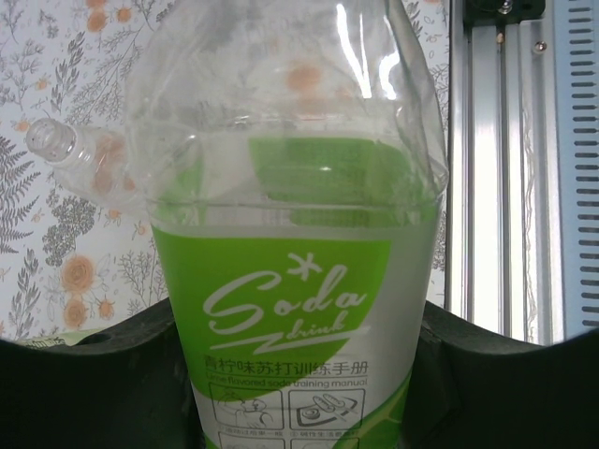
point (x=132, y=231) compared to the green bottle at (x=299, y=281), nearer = the green bottle at (x=299, y=281)
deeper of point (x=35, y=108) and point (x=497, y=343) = point (x=35, y=108)
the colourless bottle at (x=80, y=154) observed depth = 10.0 inches
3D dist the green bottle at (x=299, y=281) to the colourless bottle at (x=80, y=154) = 10.0 inches
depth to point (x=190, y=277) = 2.5 inches
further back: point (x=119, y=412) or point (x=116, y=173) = point (x=116, y=173)
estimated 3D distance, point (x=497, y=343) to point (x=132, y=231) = 15.4 inches
